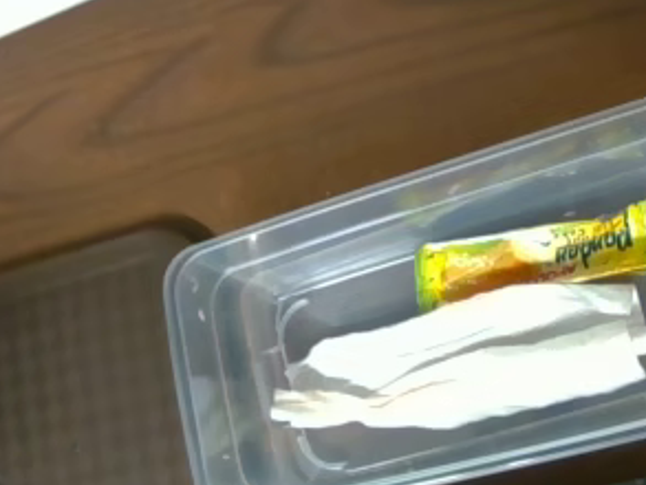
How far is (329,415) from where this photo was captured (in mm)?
384

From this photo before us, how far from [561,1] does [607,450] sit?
0.846 ft

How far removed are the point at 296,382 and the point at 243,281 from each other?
0.210 feet

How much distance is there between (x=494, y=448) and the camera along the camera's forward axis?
36.5 centimetres

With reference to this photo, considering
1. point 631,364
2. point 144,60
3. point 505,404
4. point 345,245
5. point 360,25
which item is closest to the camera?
point 631,364

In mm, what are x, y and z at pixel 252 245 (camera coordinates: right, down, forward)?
(-35, 2, 365)

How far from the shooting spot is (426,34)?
444 mm

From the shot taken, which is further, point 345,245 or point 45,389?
point 45,389

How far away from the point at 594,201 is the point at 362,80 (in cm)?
16.0

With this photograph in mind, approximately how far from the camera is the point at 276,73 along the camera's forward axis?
18.54 inches

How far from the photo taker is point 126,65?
510mm

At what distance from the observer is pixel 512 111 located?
41.6 centimetres

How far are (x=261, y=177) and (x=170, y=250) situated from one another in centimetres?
7.5

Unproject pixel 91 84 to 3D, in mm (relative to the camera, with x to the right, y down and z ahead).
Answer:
(-162, -110, 516)

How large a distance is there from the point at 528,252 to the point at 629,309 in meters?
0.057

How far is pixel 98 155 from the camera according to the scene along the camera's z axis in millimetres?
501

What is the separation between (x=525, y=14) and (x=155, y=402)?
1.069 feet

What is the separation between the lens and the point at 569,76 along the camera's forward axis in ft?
1.344

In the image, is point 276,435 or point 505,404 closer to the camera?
point 505,404

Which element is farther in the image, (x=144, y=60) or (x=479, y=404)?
(x=144, y=60)

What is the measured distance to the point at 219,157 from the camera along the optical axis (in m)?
0.471

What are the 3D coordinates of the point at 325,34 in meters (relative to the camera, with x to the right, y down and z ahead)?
(0.002, -0.133, 0.466)

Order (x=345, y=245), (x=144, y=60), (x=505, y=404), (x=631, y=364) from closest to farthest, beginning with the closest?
1. (x=631, y=364)
2. (x=505, y=404)
3. (x=345, y=245)
4. (x=144, y=60)
